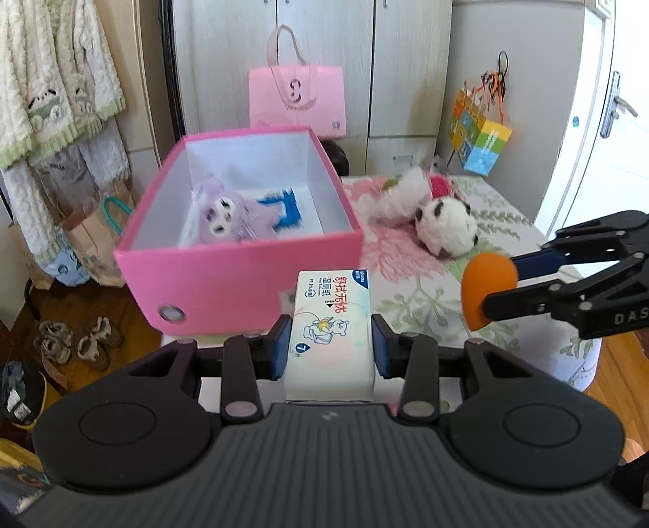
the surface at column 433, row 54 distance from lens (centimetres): 99.6
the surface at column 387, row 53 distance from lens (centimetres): 96.5
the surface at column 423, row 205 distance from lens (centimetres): 38.2
